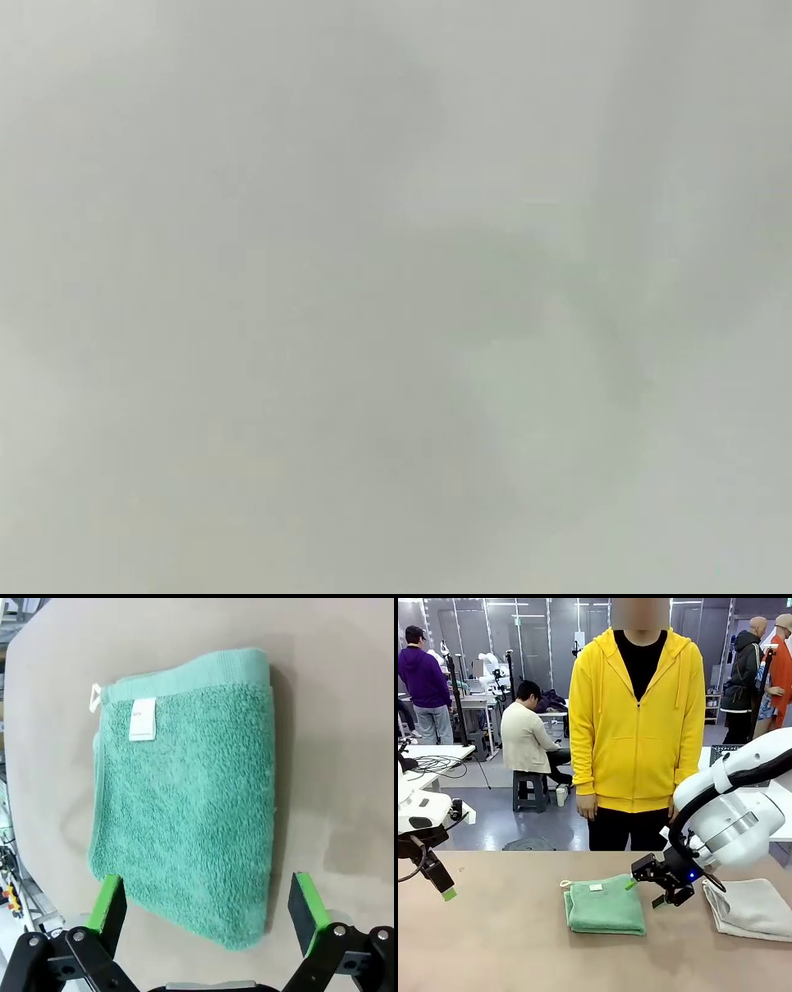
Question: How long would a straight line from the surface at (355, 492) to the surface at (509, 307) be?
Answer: 8.0 cm.

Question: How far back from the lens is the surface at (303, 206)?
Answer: 28.8 cm.

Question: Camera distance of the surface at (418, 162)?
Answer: 28.4 cm.

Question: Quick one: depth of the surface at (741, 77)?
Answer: 27.3 cm.

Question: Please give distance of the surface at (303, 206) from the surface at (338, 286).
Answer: 2.9 cm.

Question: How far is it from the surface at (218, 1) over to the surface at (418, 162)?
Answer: 8.9 cm.

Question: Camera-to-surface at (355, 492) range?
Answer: 29.0 cm.

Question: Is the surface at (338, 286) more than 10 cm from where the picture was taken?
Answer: Yes.

